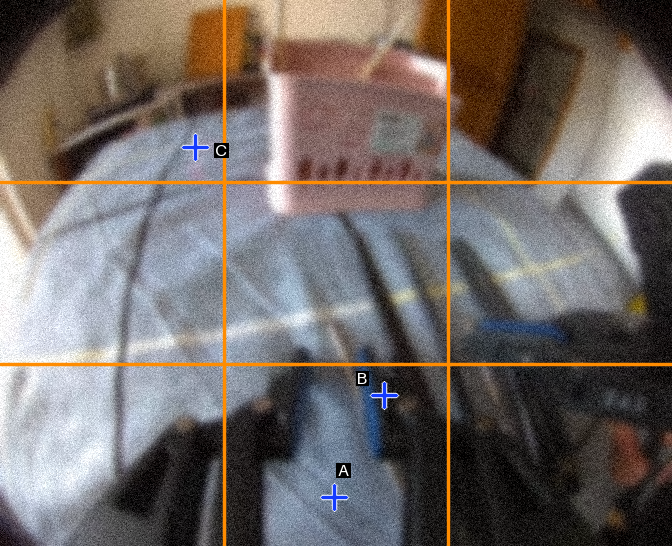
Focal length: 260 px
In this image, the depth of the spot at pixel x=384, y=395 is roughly 8.4 centimeters.
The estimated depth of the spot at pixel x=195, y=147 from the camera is 26.9 centimeters.
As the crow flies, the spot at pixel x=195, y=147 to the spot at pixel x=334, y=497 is 37.9 centimeters.
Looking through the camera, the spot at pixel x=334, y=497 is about 8.6 centimeters away.
